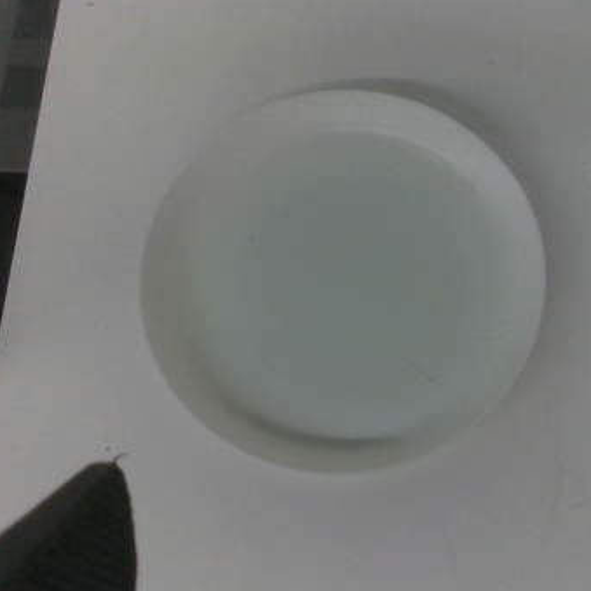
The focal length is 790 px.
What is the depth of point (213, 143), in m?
0.383
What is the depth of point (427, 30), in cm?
40.8
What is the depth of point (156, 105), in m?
0.402
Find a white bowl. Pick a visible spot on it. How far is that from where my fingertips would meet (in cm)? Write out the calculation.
Where the fingertips would meet: pixel (378, 502), depth: about 11.9 cm
White bowl: pixel (342, 285), depth: about 36.8 cm
Forward = object depth - fingertip depth = 36.8 - 11.9 = 24.9 cm
Right of the fingertips: about -0.9 cm
Down from the fingertips: about -4.1 cm
Straight-line distance = sqrt(forward^2 + right^2 + down^2) = sqrt(24.9^2 + (-0.9)^2 + (-4.1)^2) = 25.3 cm
